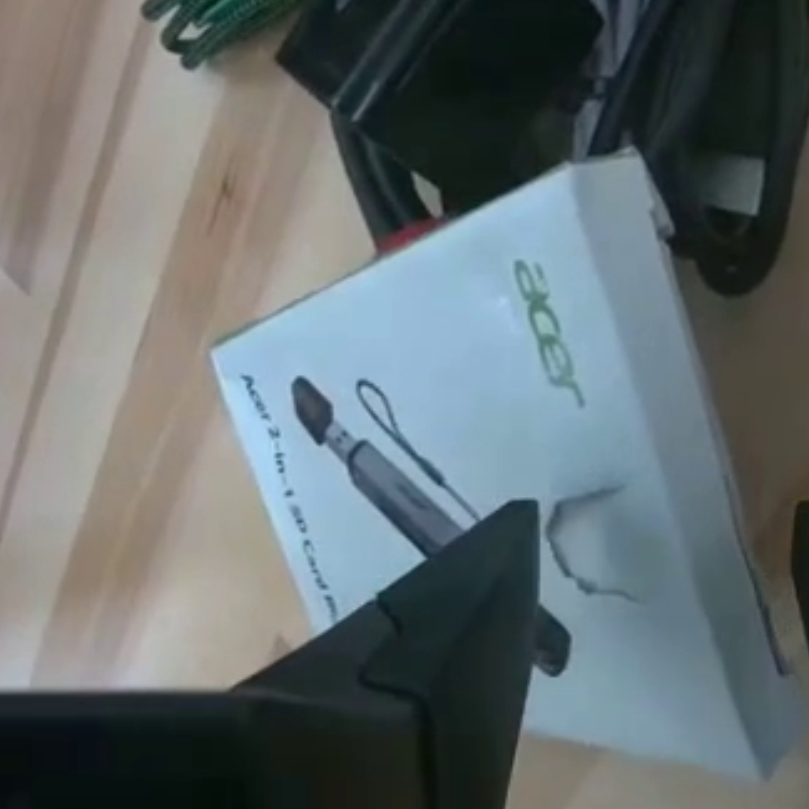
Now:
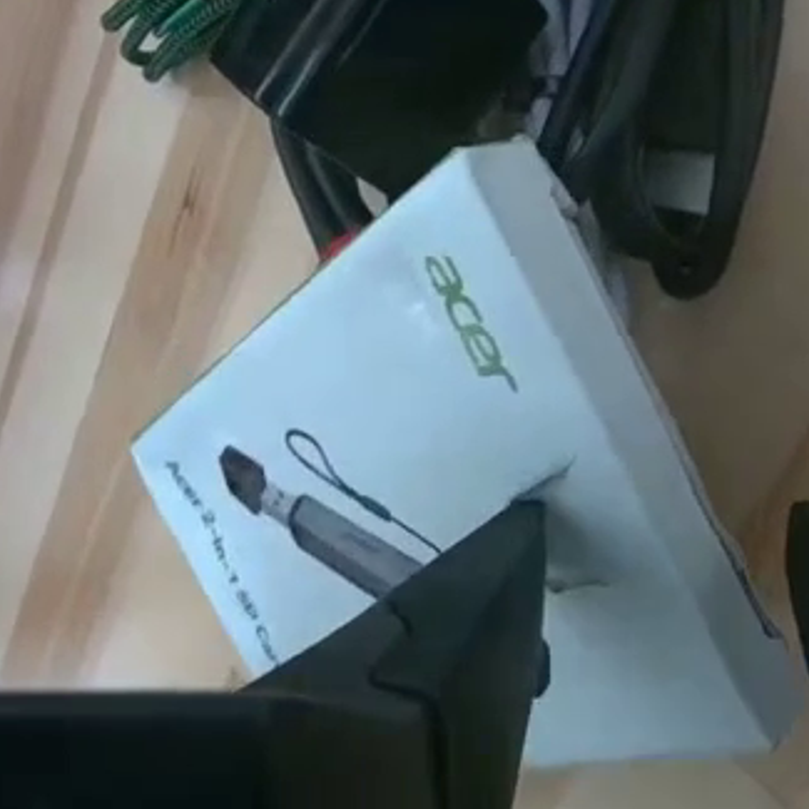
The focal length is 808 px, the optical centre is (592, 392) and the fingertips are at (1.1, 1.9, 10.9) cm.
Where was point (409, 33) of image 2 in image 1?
[476, 43]
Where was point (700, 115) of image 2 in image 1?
[747, 118]
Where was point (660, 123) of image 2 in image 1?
[709, 126]
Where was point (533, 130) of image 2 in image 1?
[586, 131]
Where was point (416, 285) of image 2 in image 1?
[503, 282]
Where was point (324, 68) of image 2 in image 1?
[397, 76]
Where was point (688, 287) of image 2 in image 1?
[733, 285]
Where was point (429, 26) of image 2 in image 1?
[495, 35]
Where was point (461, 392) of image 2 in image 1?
[532, 393]
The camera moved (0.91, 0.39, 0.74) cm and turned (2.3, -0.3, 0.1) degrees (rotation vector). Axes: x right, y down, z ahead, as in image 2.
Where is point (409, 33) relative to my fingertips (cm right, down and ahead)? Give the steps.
Same point in image 1: (476, 43)
Lens distortion: small
Without the rotation = (476, 43) rotated by (-2.3, 0.3, -0.1) degrees = (482, 81)
Disparity in x = 482 - 409 = 73 px
Pixels from centre = 482 - 592 = -110 px
Depth = (focal length * move right - pixels from centre * move ahead) / disparity = (808 * 0.91 - (-110) * 0.74) / 73 = (735.28 - (-81.4)) / 73 = 816.68 / 73 = 11.2 cm
Right of the camera = (x - centre x) * depth / focal length = (409 - 592) * 11.2 / 808 = -2.5 cm
Down from the camera = (y - centre y) * depth / focal length = (33 - 392) * 11.2 / 808 = -5.0 cm
From the fingertips = (right, down, depth) - fingertips = (-2.5, -5.0, 11.2) - (1.1, 1.9, 10.9) = (-3.6, -6.9, 0.3) cm
Is that point where the fingertips would close? no
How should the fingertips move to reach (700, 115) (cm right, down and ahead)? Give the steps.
Same point in image 1: (747, 118)
Lens distortion: small
Without the rotation = (747, 118) rotated by (-2.3, 0.3, -0.1) degrees = (749, 153)
Disparity in x = 749 - 700 = 49 px
Pixels from centre = 749 - 592 = 157 px
Depth = (focal length * move right - pixels from centre * move ahead) / disparity = (808 * 0.91 - 157 * 0.74) / 49 = (735.28 - 116.18) / 49 = 619.1 / 49 = 12.6 cm
Right of the camera = (x - centre x) * depth / focal length = (700 - 592) * 12.6 / 808 = 1.7 cm
Down from the camera = (y - centre y) * depth / focal length = (115 - 392) * 12.6 / 808 = -4.3 cm
From the fingertips = (right, down, depth) - fingertips = (1.7, -4.3, 12.6) - (1.1, 1.9, 10.9) = (0.6, -6.2, 1.7) cm
Is that point where the fingertips would close? no
